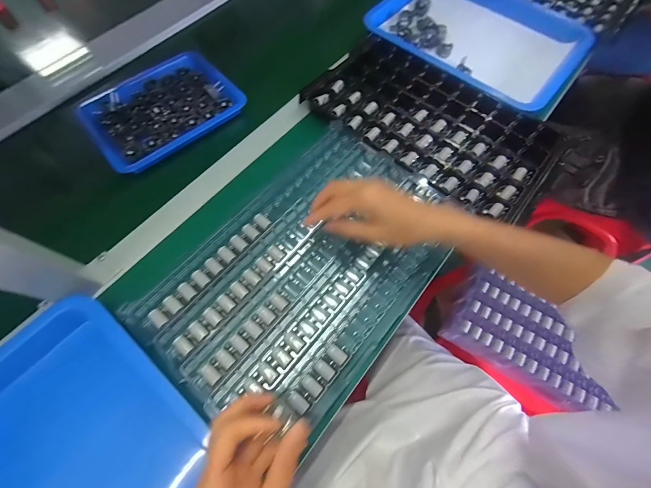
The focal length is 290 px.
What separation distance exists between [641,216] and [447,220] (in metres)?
0.63

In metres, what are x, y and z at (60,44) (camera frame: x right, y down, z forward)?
(-0.653, -0.492, 0.725)

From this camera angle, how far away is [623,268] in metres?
0.28

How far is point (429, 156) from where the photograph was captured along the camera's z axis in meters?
0.41

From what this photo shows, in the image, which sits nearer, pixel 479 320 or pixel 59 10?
pixel 479 320

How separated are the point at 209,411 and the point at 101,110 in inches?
18.47

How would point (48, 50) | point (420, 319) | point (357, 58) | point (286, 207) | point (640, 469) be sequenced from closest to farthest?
point (640, 469) → point (286, 207) → point (357, 58) → point (48, 50) → point (420, 319)

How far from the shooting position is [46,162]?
1087mm

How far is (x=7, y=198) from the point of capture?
20.68 inches

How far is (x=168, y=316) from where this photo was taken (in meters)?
0.33

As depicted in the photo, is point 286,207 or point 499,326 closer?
point 286,207

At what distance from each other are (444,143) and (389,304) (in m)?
0.25

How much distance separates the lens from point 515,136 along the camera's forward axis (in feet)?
1.38

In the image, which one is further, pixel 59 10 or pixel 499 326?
pixel 59 10

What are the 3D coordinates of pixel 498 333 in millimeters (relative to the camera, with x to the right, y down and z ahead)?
(309, 159, 527)

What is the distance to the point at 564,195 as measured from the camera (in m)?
0.67

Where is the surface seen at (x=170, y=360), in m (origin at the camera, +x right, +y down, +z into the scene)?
(-0.160, 0.121, 0.305)

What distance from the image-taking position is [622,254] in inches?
30.11

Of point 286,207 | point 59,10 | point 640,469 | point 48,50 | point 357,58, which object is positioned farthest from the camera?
point 48,50

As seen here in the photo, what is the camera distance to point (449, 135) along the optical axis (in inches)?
17.36

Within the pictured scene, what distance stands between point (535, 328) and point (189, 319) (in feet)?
1.85

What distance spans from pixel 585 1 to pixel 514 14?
136 millimetres

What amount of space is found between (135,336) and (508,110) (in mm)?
570
